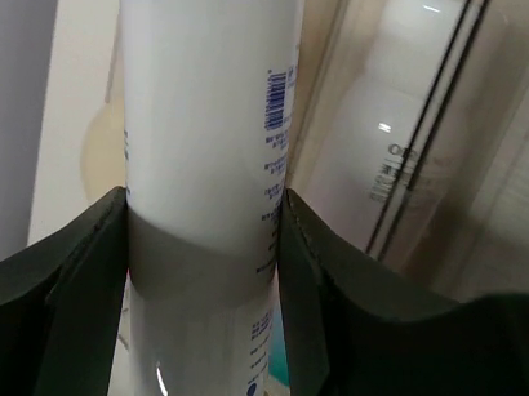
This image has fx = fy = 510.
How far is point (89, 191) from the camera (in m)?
0.237
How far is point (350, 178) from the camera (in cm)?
17.1
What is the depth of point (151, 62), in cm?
10.5
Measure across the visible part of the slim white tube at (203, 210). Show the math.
Real size ≈ 3.7 cm
Endpoints: (129, 210), (279, 212)
Size in pixels = √((279 − 129)² + (212 − 210)²) = 150 px
